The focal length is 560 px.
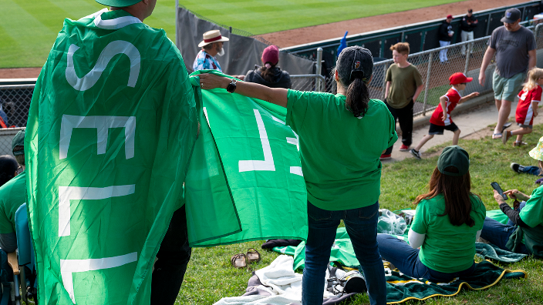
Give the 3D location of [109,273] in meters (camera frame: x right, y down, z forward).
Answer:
(-0.78, 0.59, 2.66)

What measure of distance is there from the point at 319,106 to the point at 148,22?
922 inches

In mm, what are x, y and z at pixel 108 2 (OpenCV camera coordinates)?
(-795, -732, 2715)

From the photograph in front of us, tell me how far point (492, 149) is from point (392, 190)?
9.80ft

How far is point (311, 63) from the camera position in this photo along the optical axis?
1074 centimetres

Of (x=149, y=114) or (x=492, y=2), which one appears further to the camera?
(x=492, y=2)

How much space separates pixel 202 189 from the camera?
9.42 ft

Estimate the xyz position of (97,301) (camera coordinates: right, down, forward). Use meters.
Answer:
(-0.83, 0.72, 2.64)

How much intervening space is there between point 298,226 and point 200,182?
0.73 meters

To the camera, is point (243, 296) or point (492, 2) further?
point (492, 2)

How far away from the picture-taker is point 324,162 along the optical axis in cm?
342

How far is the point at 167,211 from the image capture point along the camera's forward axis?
2.63 m

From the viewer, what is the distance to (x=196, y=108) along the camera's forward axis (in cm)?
291

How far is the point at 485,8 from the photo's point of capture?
34.3 m

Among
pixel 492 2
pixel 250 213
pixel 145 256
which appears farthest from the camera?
pixel 492 2

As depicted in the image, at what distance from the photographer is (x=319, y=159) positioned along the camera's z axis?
3.42m

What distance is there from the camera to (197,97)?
3.02m

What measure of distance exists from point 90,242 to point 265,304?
1.98m

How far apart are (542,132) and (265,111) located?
8292mm

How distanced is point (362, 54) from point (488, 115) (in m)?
9.77

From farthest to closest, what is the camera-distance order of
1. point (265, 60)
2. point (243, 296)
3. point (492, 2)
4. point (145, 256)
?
point (492, 2), point (265, 60), point (243, 296), point (145, 256)

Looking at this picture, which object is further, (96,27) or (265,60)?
(265,60)

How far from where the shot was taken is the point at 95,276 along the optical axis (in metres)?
2.65
